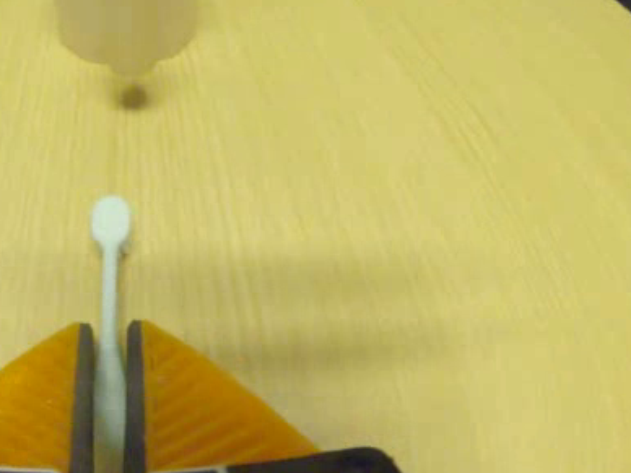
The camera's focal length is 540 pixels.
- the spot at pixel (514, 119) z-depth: 268 millimeters
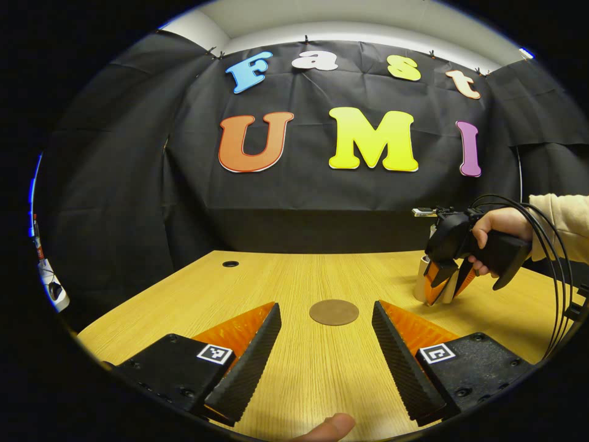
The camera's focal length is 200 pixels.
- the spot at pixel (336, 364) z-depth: 178 millimeters
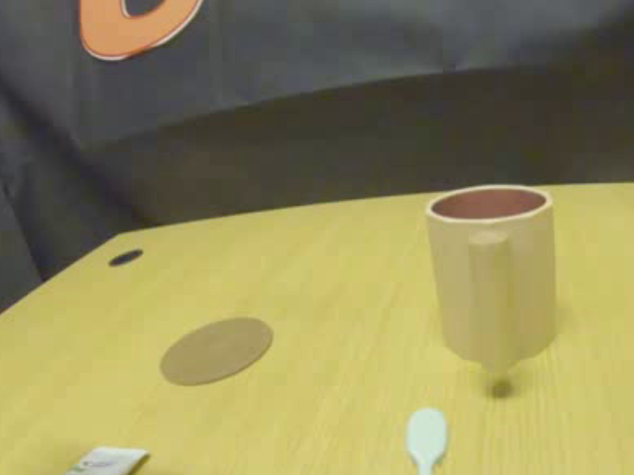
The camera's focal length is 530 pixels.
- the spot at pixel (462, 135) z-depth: 640 millimeters
